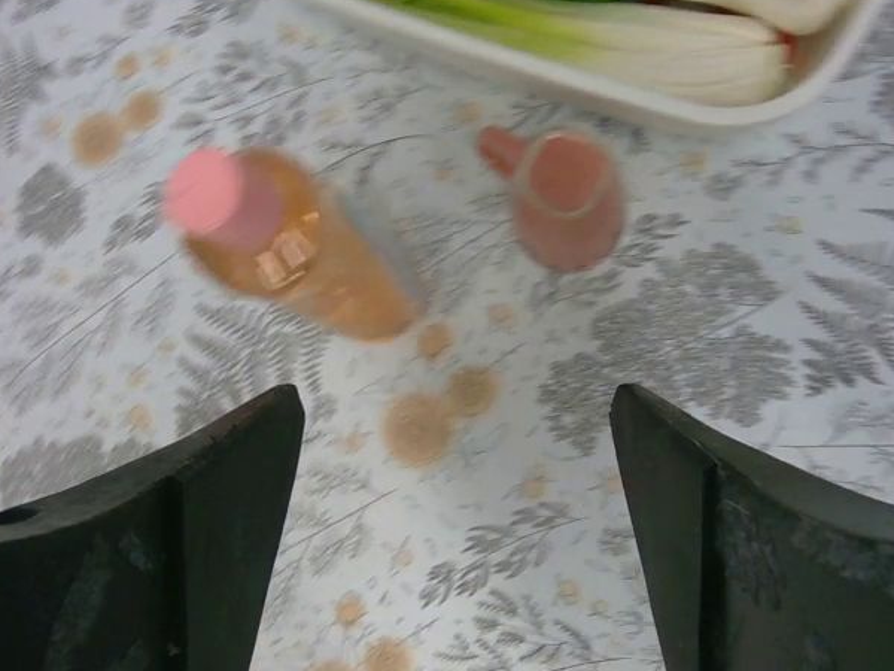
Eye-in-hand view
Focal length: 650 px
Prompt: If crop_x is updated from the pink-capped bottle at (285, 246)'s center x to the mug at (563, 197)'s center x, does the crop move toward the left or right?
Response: right

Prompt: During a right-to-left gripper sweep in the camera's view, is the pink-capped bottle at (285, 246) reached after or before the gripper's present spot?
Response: after

